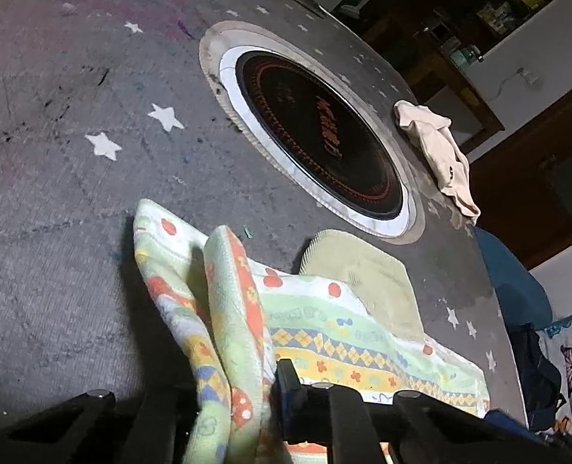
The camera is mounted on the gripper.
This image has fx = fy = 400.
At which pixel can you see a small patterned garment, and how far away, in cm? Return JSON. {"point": [336, 330], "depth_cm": 20.0}
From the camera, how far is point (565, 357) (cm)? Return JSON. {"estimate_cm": 126.1}
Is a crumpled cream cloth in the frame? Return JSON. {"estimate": true}
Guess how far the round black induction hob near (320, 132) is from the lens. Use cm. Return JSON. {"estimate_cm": 39.5}
